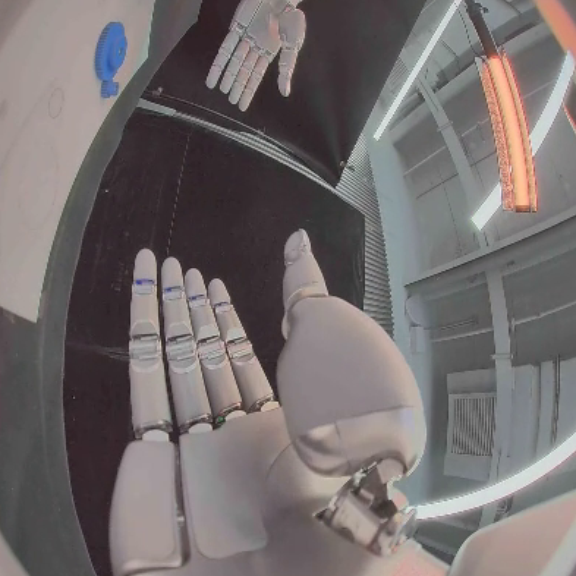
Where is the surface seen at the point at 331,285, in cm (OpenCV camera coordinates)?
(23.7, -1.3, 105.9)

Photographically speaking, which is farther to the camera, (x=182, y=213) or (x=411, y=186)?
(x=411, y=186)

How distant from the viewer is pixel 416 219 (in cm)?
225.4

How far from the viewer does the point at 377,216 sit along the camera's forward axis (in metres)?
1.62

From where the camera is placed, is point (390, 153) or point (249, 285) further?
point (390, 153)

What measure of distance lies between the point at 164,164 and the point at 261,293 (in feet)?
2.01

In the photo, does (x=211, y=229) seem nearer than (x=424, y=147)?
Yes

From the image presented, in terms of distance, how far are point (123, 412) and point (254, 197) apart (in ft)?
2.97

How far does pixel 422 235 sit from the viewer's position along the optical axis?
2143 millimetres

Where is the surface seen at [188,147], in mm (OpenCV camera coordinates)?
(-438, -504, 734)

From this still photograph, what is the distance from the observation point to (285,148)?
3.402ft

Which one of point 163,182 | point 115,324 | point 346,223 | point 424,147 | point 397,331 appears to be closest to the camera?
point 115,324

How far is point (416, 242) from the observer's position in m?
2.08

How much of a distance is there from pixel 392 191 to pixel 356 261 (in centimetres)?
129.8

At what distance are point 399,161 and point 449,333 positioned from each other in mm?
1964

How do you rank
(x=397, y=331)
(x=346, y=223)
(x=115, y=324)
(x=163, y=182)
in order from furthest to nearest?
1. (x=397, y=331)
2. (x=346, y=223)
3. (x=163, y=182)
4. (x=115, y=324)

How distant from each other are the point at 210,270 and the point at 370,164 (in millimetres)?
1815

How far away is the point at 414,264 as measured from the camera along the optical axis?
6.230 feet

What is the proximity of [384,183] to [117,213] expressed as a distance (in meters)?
2.25

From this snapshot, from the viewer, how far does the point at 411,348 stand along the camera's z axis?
1537 millimetres

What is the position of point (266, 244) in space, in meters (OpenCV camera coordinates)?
(-0.099, -0.159, 0.885)

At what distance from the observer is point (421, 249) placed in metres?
2.11

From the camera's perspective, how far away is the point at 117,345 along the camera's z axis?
1.785ft
